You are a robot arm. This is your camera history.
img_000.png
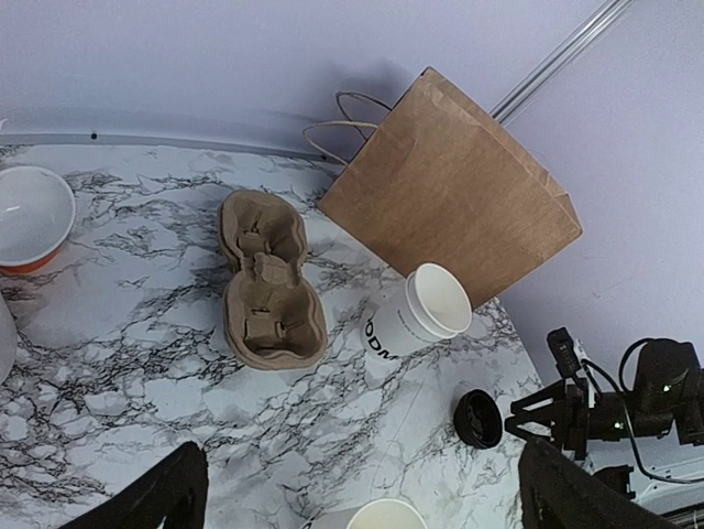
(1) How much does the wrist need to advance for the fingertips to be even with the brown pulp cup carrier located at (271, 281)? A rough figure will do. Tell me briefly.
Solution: Roughly 27cm ahead of the tips.
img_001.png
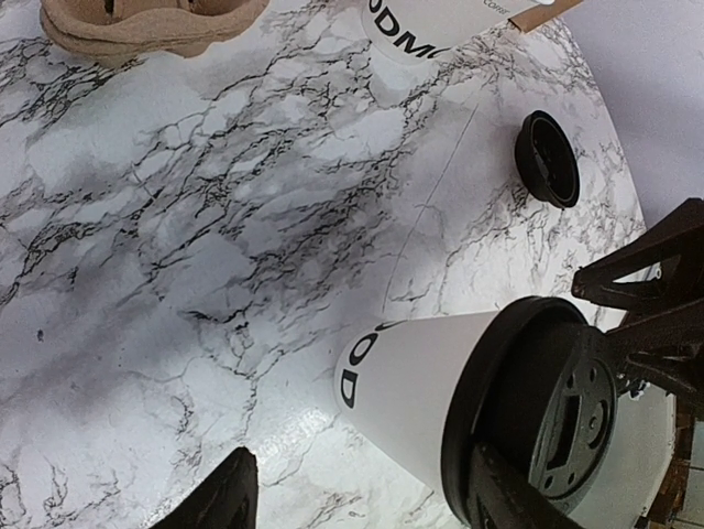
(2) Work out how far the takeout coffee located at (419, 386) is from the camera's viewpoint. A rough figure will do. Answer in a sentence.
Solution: The takeout coffee located at (419, 386) sits about 12cm away.
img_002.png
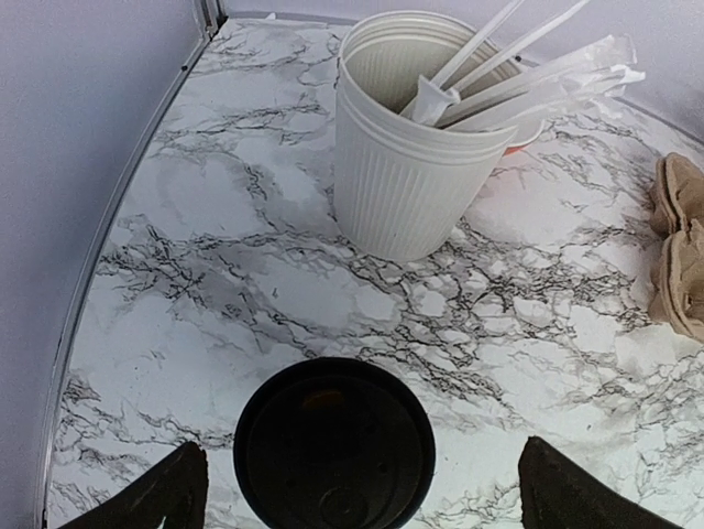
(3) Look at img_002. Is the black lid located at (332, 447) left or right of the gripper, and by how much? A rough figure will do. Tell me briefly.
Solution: Looks like 1cm left.
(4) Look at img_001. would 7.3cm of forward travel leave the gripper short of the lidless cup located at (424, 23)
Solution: Yes.
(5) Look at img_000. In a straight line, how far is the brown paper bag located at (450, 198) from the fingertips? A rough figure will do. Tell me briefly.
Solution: Estimated at 45cm.
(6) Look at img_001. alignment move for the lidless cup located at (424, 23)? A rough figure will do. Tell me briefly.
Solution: 4cm right and 14cm up, roughly.
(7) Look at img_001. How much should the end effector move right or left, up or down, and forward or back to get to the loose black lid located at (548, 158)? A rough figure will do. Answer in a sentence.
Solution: 18cm right, 6cm up and 26cm forward to get there.
